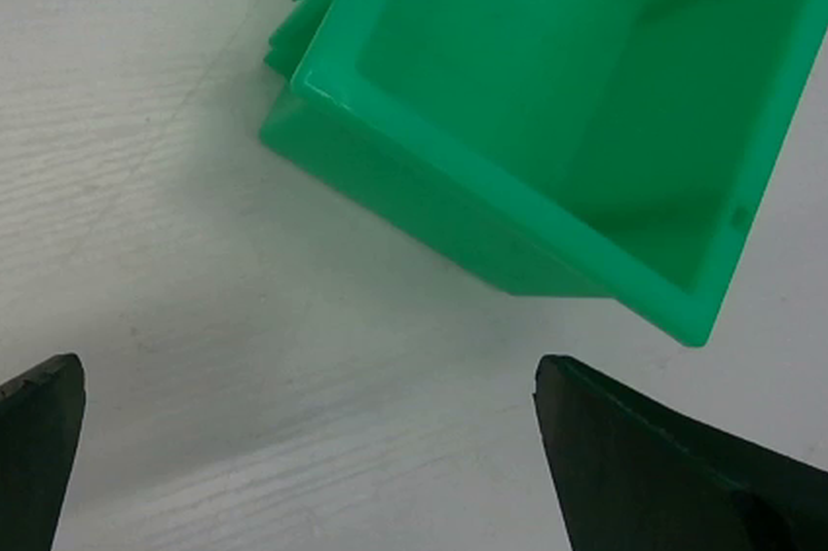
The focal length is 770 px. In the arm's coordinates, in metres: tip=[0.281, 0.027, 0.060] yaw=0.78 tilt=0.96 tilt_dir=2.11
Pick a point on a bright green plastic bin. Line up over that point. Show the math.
Bright green plastic bin: pixel (548, 63)
Spot straight below the gripper: (234, 337)
Offset right in the image ≈ 0.106 m
Offset up in the image ≈ 0.090 m
Image right, in the arm's axes = (cos(yaw), sin(yaw)) = (cos(0.78), sin(0.78)) = (0.711, 0.703)
Image up, in the arm's axes = (-sin(yaw), cos(yaw)) = (-0.703, 0.711)
Move = offset right · image right + offset up · image up = 0.106 · (0.711, 0.703) + 0.090 · (-0.703, 0.711) = (0.012, 0.139) m
New position = tip + move = (0.281, 0.027) + (0.012, 0.139) = (0.293, 0.166) m
Distance to move = √(0.012² + 0.139²) = 0.140 m
Lined up before moving (within 0.02 m)? 0.140 ≥ 0.02, so no
